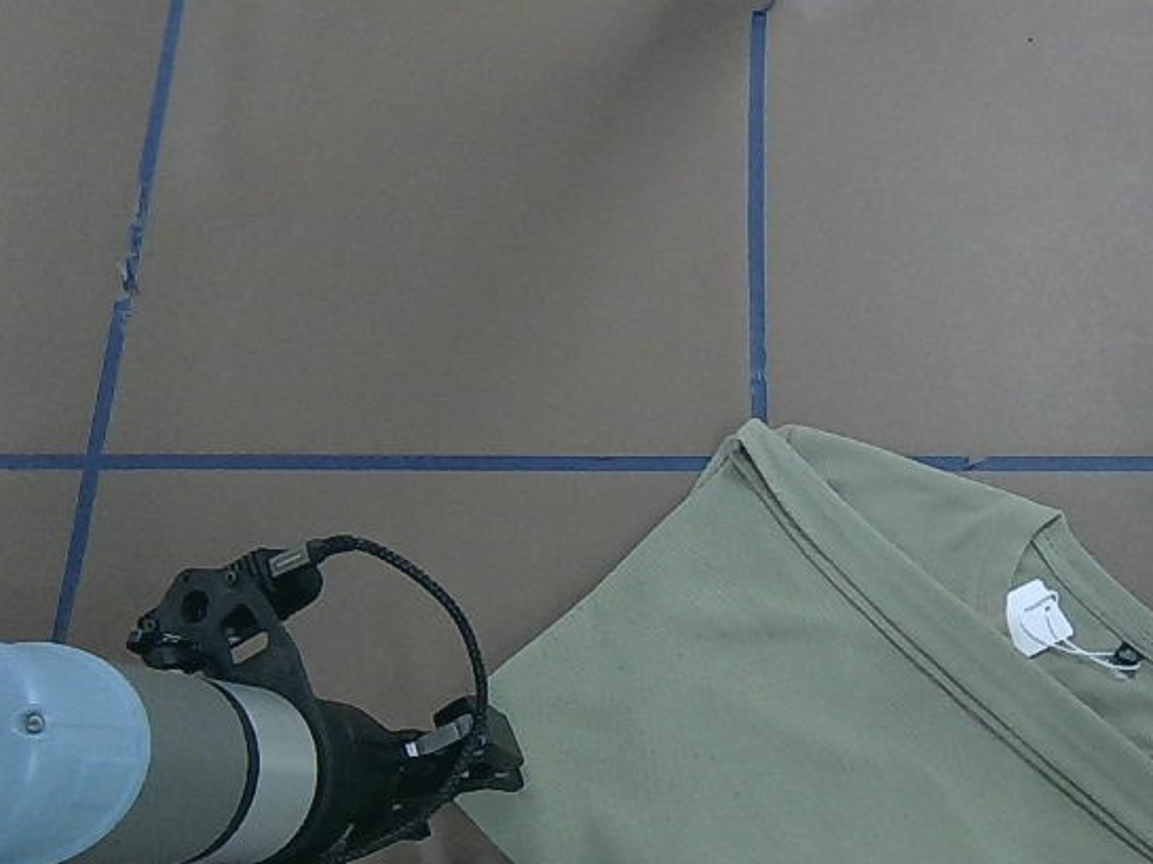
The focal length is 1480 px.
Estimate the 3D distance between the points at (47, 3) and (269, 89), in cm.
18.6
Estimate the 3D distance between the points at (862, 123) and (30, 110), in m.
0.554
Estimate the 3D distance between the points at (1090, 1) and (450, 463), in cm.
55.2
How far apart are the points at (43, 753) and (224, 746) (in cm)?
8.5
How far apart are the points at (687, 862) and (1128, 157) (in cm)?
55.4
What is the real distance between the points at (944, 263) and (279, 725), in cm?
54.4
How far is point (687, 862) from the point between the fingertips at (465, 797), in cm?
12.4
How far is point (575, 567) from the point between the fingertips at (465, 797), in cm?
15.9
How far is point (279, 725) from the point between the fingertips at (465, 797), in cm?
20.9
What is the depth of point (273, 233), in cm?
95.0
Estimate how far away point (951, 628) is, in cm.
85.0
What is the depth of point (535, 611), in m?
0.865
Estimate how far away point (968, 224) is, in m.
0.966
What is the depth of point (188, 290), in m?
0.936
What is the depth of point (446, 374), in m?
0.924
